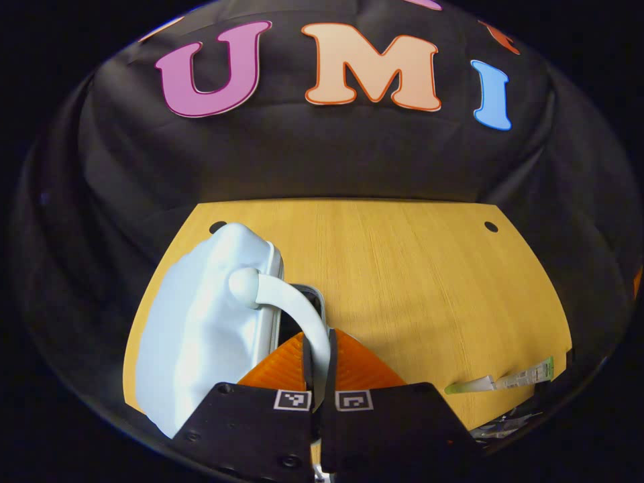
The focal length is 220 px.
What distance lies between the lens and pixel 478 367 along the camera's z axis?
253mm

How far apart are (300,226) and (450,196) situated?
48.5 cm

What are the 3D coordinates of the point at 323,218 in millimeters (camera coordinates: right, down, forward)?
(4, -68, 549)

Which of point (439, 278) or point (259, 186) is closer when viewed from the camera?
point (439, 278)

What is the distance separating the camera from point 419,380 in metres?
0.258

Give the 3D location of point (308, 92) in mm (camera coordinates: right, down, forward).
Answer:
(-30, -367, 358)

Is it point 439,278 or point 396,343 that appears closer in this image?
point 396,343

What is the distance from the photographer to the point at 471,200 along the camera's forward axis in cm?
59.4

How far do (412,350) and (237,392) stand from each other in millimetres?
342

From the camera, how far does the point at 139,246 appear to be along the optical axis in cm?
65.2

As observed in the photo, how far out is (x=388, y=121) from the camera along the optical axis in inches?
16.43

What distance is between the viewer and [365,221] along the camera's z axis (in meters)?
0.542

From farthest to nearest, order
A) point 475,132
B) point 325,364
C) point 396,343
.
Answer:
point 475,132 → point 396,343 → point 325,364

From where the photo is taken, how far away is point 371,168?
0.531 meters

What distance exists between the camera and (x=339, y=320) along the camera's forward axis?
13.87 inches

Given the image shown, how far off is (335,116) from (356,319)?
1.589 feet

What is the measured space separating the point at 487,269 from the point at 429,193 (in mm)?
308

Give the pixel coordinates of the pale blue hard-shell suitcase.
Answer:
(200,328)
